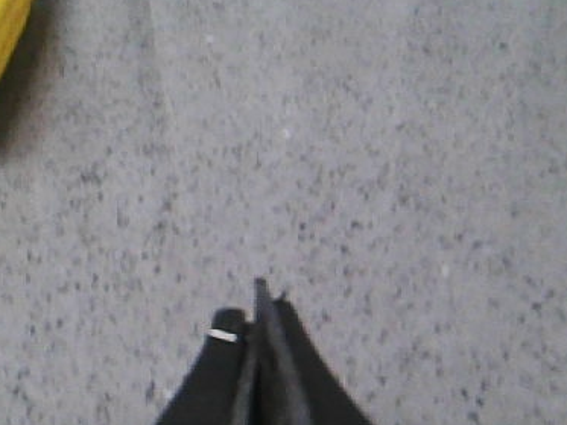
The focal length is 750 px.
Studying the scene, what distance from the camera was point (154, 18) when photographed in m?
0.33

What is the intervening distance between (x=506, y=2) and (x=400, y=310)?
0.632ft

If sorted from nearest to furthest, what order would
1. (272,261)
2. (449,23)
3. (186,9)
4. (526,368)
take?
(526,368)
(272,261)
(449,23)
(186,9)

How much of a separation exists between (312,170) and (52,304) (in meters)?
0.09

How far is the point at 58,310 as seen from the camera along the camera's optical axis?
0.630 ft

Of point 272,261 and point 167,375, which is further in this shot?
point 272,261

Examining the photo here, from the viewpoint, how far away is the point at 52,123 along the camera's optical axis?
263 millimetres

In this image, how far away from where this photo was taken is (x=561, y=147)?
0.24m

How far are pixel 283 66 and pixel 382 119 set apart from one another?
0.05m

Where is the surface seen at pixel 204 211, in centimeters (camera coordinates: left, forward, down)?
(2.4, 22.2, 0.0)

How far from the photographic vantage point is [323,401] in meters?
0.09

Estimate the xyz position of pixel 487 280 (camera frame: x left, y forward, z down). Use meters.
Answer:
(-0.052, 0.197, 0.017)

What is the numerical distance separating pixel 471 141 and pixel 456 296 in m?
0.07

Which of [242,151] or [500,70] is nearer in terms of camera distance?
[242,151]

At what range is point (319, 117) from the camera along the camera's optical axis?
26.0cm

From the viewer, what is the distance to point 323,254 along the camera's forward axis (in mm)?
206

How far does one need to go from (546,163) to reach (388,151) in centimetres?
4.8

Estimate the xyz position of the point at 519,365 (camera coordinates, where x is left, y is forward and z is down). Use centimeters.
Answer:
(-5.3, 17.6, 3.4)

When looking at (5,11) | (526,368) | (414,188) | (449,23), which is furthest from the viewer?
(449,23)

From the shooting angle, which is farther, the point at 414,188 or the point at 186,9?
the point at 186,9

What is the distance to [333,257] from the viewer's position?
0.20m

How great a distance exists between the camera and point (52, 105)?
273 millimetres

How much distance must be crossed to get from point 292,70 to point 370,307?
0.12m
